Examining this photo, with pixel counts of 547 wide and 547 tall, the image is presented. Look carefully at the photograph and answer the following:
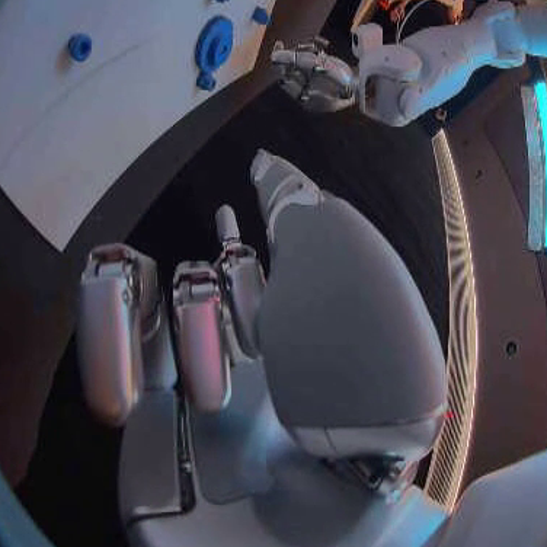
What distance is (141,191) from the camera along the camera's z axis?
0.243 metres

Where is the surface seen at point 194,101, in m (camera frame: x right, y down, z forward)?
(-0.115, -0.189, 0.218)

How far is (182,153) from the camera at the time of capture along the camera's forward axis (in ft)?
0.958

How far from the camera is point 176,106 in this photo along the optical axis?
0.195 metres

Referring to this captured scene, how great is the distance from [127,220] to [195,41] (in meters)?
0.216

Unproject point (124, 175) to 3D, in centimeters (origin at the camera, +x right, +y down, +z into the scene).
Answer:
(-18.4, -8.9, 18.7)

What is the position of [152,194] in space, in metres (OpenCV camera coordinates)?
(-0.199, -0.097, 0.274)

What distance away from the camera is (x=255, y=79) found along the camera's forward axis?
350 millimetres

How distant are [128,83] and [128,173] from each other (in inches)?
4.03

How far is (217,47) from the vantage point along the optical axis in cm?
15.8

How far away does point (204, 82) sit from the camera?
19.3cm

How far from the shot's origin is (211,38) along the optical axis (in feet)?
0.486

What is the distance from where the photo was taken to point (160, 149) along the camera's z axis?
228 millimetres

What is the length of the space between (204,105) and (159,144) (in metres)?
0.096

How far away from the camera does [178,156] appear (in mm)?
284

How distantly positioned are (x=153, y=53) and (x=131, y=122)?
6.1cm
